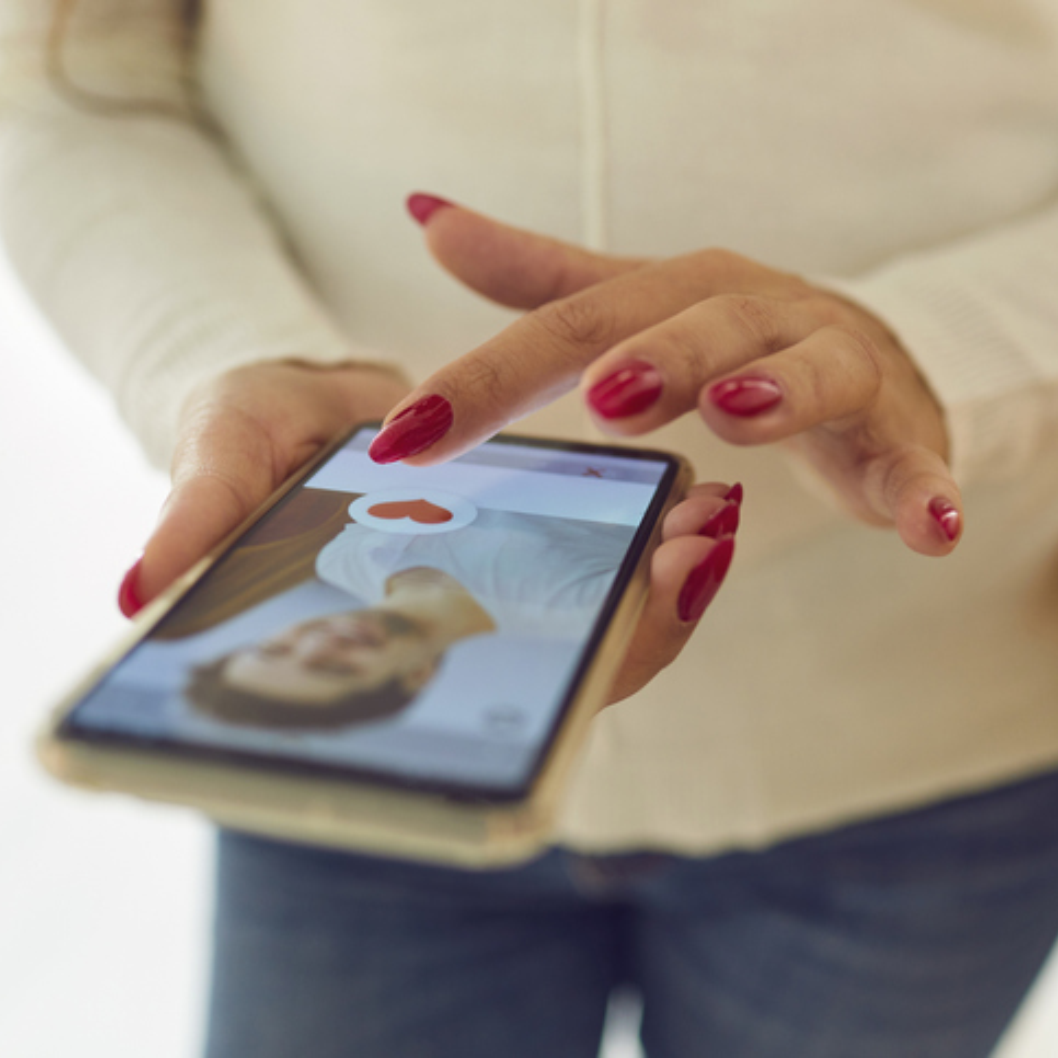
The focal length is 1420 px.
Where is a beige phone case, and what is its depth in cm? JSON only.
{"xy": [336, 794], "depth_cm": 21.3}
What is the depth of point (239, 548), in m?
0.260
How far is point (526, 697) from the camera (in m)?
0.229
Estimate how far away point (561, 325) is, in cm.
27.4
